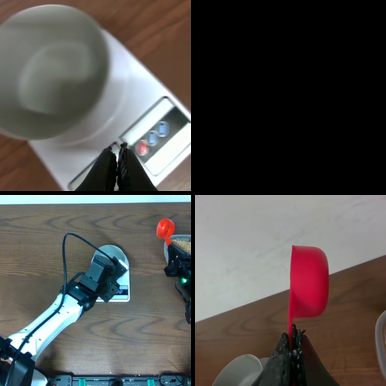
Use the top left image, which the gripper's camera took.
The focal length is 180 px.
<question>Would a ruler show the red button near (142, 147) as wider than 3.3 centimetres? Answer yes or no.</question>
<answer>No.</answer>
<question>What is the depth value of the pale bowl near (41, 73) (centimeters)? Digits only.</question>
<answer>19.8</answer>
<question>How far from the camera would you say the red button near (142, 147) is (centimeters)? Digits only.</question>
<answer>19.0</answer>
